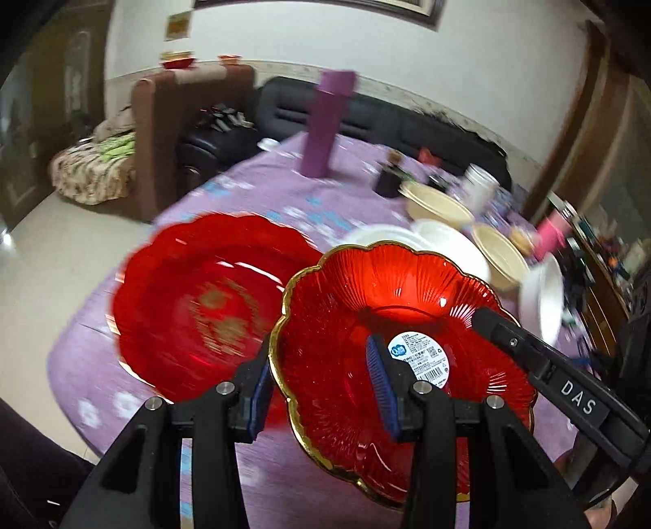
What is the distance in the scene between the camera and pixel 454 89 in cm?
119.9

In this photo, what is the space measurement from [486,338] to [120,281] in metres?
0.285

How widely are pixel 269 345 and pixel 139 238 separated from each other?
1566 millimetres

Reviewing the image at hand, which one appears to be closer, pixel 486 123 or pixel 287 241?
pixel 287 241

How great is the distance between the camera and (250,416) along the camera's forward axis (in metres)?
0.066

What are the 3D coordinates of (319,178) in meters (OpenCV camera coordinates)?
(-0.010, -0.185, 0.460)

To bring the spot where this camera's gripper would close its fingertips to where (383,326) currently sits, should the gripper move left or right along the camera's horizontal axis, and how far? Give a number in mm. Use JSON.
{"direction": "right", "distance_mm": 40}

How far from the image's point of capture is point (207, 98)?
3.468 ft

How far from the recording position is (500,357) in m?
0.128

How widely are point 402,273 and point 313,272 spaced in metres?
0.072

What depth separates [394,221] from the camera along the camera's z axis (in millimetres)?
413

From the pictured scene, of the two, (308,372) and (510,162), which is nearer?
(308,372)

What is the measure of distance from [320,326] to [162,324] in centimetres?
14.8

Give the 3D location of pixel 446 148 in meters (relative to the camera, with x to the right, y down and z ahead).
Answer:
(0.771, -0.794, 1.304)

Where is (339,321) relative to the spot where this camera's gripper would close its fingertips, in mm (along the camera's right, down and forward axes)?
(9, -6, 20)

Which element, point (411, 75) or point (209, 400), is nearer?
point (209, 400)

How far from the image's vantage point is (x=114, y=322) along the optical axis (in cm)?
13.9

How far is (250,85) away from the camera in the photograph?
4.510 ft

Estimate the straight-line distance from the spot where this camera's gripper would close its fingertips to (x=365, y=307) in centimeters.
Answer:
4.8

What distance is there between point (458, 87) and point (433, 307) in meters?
1.853

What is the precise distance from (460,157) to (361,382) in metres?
1.668

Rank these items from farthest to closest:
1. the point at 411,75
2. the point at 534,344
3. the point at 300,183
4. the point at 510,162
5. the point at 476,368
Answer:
1. the point at 510,162
2. the point at 411,75
3. the point at 300,183
4. the point at 476,368
5. the point at 534,344

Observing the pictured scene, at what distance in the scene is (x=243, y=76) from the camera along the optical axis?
4.077 ft

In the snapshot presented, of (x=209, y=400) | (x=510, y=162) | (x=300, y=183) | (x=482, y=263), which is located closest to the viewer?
(x=209, y=400)

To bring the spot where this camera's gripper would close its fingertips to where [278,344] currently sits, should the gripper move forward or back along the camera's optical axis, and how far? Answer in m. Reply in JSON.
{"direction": "back", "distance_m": 0.028}

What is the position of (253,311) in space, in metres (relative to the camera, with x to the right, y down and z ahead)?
(-0.068, 0.036, 0.231)

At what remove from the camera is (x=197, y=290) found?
224mm
